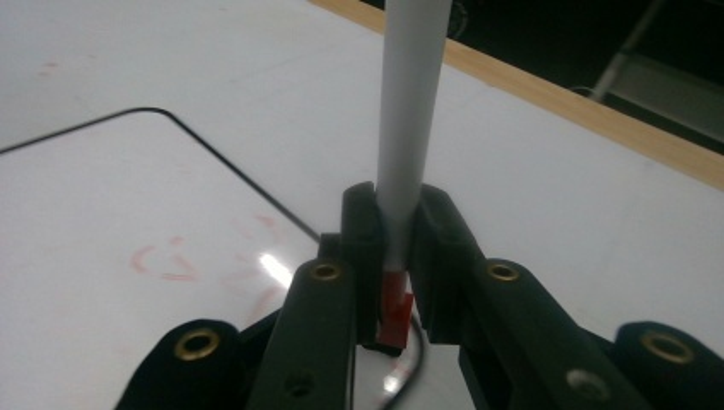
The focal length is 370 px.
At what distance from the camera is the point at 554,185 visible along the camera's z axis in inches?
8.32

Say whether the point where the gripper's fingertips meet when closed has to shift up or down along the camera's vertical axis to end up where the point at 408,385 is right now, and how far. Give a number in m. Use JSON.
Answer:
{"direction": "down", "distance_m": 0.054}

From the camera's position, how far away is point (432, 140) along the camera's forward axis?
22.8 cm

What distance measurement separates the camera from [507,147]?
0.763 feet

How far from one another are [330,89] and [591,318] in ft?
0.663

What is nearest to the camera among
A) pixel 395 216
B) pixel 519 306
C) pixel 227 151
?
pixel 519 306

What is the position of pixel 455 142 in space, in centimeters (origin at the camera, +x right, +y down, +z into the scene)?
(5.8, -3.8, 23.0)

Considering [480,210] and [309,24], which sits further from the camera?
[309,24]

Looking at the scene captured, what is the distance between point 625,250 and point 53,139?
29.2cm

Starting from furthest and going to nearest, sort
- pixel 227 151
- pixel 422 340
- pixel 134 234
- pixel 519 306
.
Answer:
1. pixel 227 151
2. pixel 134 234
3. pixel 422 340
4. pixel 519 306

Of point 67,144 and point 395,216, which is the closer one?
point 395,216

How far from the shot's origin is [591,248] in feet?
0.592

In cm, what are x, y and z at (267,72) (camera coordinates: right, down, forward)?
(-6.7, -9.4, 26.4)

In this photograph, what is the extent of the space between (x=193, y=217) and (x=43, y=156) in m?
0.086

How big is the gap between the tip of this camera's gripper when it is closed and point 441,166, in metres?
0.110

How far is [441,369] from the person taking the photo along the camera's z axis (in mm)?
131

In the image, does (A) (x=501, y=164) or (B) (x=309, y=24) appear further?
(B) (x=309, y=24)

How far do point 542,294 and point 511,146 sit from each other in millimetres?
189

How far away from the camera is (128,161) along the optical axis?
0.182 meters

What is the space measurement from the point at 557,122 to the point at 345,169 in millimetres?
164

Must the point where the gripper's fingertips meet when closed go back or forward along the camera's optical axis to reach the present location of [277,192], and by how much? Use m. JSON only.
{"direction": "forward", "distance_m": 0.069}

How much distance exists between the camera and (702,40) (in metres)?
1.092

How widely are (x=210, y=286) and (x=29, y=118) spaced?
0.515 feet

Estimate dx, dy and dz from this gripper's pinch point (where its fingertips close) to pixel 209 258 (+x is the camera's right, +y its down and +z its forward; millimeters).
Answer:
(-70, 15, 36)

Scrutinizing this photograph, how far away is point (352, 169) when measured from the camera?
0.201m

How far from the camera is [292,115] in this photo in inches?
9.07

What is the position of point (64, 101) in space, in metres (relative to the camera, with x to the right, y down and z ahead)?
(-0.172, -0.060, 0.213)
